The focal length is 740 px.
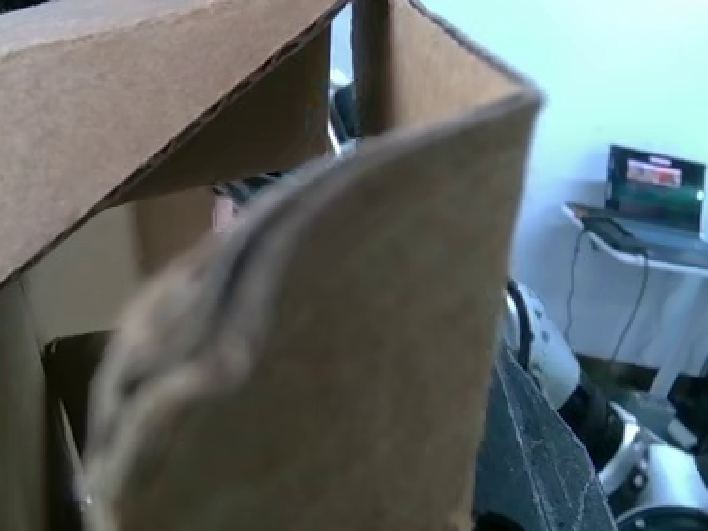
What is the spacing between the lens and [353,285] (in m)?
0.093

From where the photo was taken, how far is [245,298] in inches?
3.36

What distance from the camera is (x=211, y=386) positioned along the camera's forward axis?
89 millimetres

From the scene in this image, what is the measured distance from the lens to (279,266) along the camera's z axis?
8.4 centimetres

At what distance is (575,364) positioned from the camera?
0.378 metres

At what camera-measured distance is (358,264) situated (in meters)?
0.091

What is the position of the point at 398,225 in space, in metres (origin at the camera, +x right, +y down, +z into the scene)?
(0.005, -0.005, 0.090)

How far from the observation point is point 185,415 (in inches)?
3.48

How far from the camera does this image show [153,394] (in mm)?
84

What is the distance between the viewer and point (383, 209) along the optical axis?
88 millimetres
